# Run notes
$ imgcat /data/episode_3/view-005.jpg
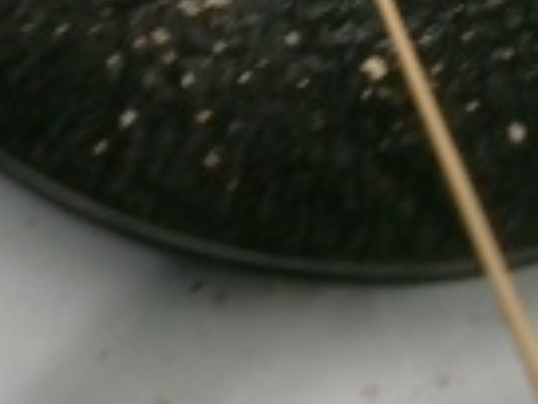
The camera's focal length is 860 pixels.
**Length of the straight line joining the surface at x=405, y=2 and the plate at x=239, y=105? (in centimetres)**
5 cm

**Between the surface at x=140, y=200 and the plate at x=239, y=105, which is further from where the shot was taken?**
the plate at x=239, y=105

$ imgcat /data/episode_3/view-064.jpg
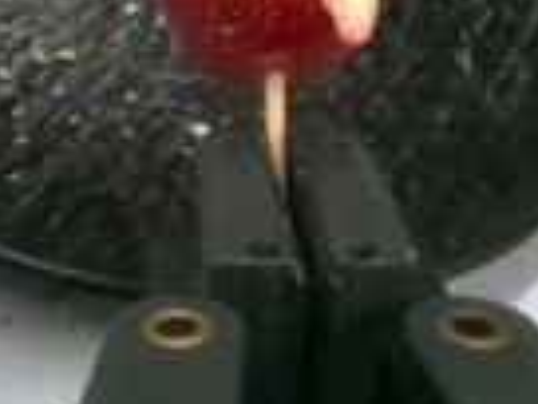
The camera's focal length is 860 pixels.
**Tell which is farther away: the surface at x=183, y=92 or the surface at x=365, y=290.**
the surface at x=183, y=92

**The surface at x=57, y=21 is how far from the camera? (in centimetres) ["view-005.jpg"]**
16 cm

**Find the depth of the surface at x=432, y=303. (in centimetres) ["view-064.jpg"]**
8 cm

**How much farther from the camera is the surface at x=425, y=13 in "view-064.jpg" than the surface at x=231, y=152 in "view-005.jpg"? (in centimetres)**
7 cm

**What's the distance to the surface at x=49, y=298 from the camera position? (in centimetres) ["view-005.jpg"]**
15 cm

